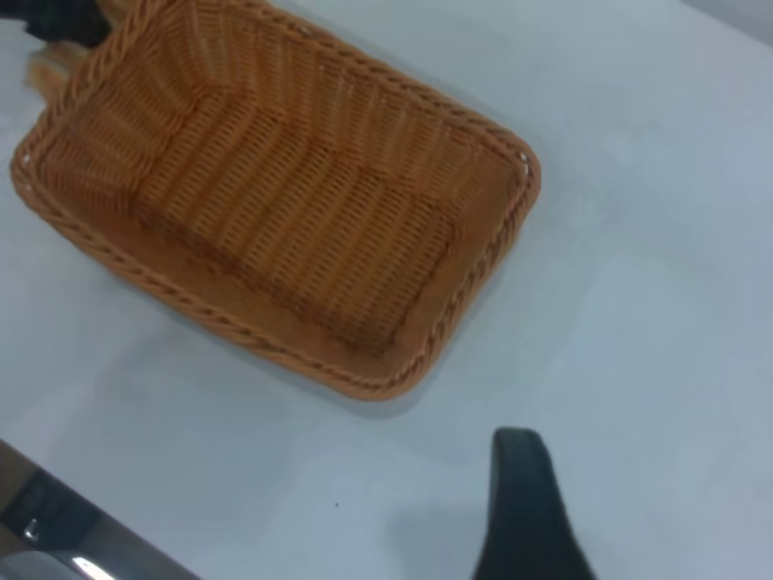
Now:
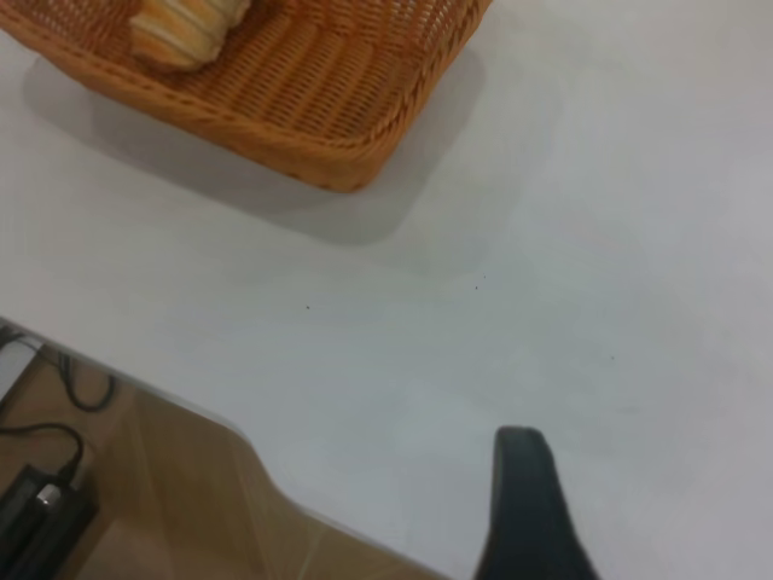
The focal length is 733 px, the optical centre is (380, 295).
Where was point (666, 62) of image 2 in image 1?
[723, 244]
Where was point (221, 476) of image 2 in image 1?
hidden
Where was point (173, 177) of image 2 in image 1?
[212, 333]
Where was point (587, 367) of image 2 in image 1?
out of view
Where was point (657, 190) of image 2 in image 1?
[686, 400]
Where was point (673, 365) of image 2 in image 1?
out of view
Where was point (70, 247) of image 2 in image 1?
[112, 403]
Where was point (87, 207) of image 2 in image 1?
[130, 360]
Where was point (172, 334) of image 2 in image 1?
[199, 508]
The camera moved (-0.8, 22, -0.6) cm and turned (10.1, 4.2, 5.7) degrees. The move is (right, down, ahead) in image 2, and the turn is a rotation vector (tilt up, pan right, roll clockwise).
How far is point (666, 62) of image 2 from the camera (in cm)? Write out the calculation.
Match in image 1: (723, 244)
Lens distortion: small
Without the rotation = (723, 244) rotated by (-10.1, -4.2, -5.7) degrees = (659, 343)
Shift in y = 343 - 62 = 281 px
Pixels from centre = 343 - 295 = 48 px
Depth = (focal length * move down - pixels from centre * move ahead) / shift = (733 * 22 - 48 * (-0.6)) / 281 = (16126 - (-28.8)) / 281 = 16154.8 / 281 = 57.5 cm
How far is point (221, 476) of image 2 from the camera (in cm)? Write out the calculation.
Match in image 1: hidden, so can't triangulate
Depth ~ 134.7 cm
